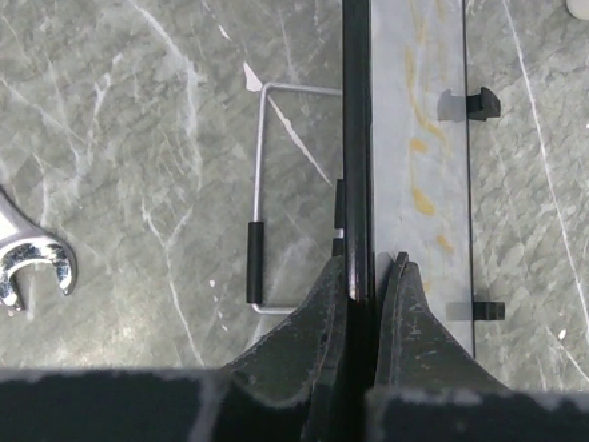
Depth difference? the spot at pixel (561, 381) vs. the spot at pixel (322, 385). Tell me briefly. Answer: Approximately 34.2 cm.
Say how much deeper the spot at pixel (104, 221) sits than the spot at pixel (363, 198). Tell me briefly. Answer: 25.5 cm farther.
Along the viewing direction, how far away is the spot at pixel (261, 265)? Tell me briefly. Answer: Estimated at 38.7 cm.
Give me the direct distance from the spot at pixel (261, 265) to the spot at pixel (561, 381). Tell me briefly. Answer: About 24.6 cm, straight-line.
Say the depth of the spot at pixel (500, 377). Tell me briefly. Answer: It's roughly 40.9 cm from the lens.
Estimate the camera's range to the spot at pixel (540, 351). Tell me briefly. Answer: I'd estimate 41.6 cm.
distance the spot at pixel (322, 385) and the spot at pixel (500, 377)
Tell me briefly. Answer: Somewhere around 37.8 cm.
